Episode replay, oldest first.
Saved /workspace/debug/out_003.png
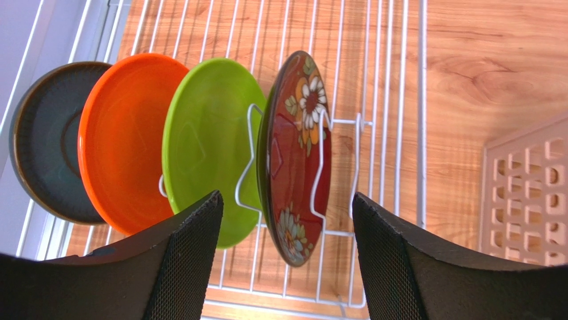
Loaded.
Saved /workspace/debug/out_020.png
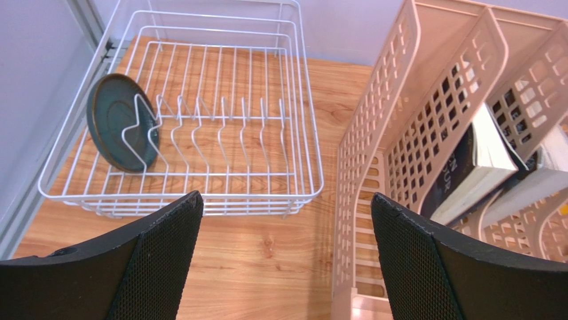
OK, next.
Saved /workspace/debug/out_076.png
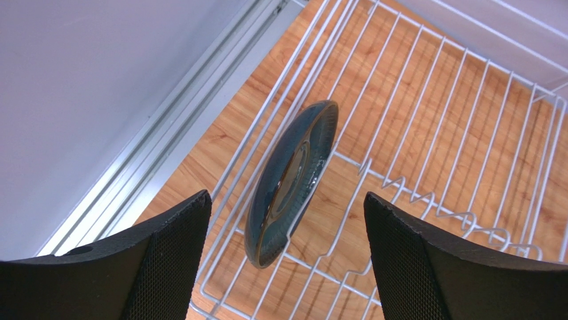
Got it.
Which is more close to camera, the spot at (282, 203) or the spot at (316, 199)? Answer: the spot at (282, 203)
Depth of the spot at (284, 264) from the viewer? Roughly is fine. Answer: 28 centimeters
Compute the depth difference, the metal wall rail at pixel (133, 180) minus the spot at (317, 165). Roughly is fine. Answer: 4 centimeters
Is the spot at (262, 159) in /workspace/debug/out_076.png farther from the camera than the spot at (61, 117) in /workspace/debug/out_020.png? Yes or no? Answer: no
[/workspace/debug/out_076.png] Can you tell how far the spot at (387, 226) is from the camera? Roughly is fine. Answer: 11 centimeters
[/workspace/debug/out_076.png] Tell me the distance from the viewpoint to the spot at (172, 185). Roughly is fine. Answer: 29 centimeters
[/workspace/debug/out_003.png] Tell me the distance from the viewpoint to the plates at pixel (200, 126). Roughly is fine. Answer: 20 centimeters
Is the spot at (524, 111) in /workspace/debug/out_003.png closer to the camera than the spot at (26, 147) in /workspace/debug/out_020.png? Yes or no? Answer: yes
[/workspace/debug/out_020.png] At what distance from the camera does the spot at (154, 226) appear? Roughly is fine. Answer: 10 centimeters
